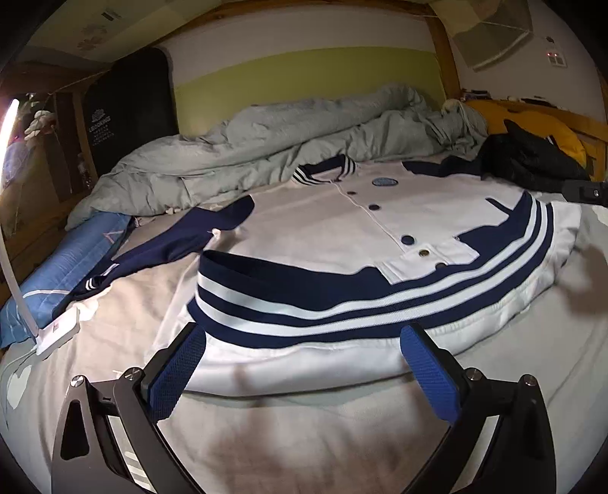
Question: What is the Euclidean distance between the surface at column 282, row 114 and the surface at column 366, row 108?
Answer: Approximately 27.2 centimeters.

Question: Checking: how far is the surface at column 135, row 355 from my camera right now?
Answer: It's 18.8 centimeters away.

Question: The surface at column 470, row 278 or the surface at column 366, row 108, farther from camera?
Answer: I'd go with the surface at column 366, row 108.

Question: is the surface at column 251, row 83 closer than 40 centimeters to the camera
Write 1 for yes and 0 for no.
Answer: 0

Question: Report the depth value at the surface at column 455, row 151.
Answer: The surface at column 455, row 151 sits about 67.6 centimeters away.

